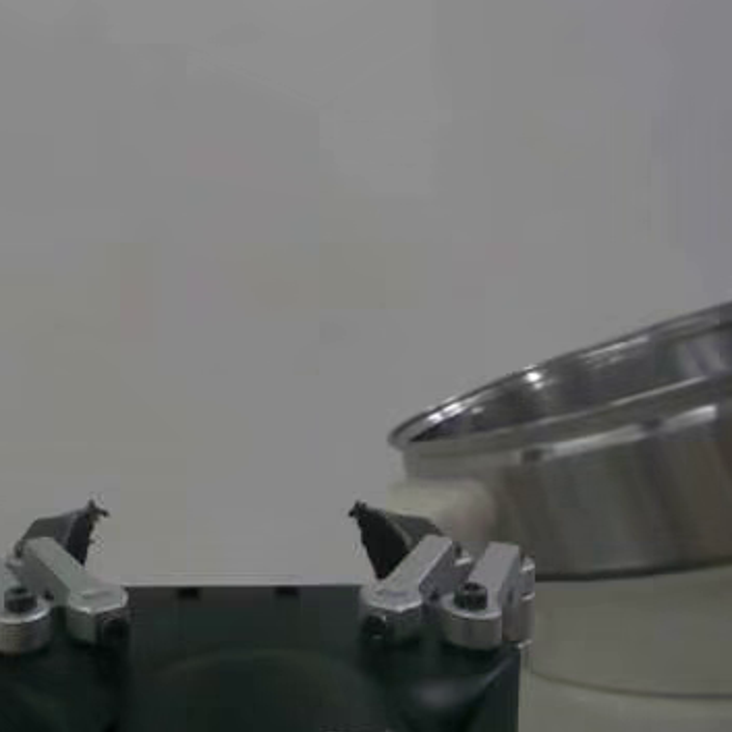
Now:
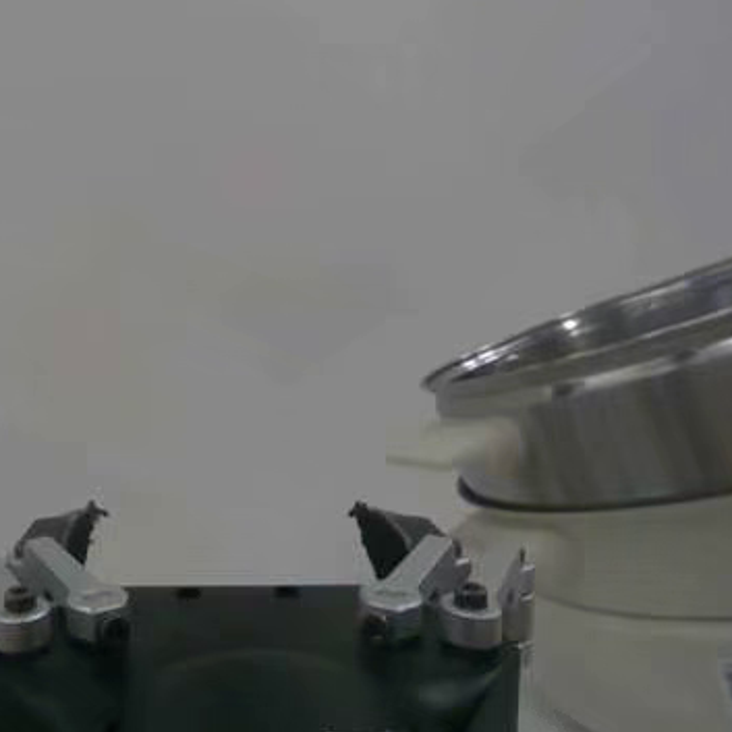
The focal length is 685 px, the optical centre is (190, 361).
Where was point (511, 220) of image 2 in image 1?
[472, 269]
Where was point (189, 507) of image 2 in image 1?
[148, 558]
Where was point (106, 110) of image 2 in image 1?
[68, 151]
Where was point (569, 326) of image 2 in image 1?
[532, 378]
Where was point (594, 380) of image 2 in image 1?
[563, 446]
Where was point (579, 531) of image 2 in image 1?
[550, 601]
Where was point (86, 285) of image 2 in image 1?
[44, 328]
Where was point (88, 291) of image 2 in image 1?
[46, 334]
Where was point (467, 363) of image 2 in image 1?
[433, 416]
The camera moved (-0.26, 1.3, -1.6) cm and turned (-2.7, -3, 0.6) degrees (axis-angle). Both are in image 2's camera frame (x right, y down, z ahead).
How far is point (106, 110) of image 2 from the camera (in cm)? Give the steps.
In image 1: (68, 151)
Lens distortion: small
With the camera's turn undone = (68, 151) rotated by (2.7, 3, -0.6) degrees = (101, 118)
Shift in y = 118 − 110 = 8 px, too small to triangulate
Estimated depth ≈ 63.0 cm
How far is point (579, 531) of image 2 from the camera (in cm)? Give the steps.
In image 1: (550, 601)
Lens distortion: small
With the camera's turn undone = (550, 601) rotated by (2.7, 3, -0.6) degrees = (593, 568)
Shift in y = 568 − 531 = 37 px
Pixels from centre = 568 − 361 = 207 px
Depth = (focal length × move down − pixels from centre × move ahead) ÷ shift = (685 × 1.3 − 207 × (-1.6)) ÷ 37 = (890.5 − (-331.2)) ÷ 37 = 1221.7 ÷ 37 = 33.0 cm
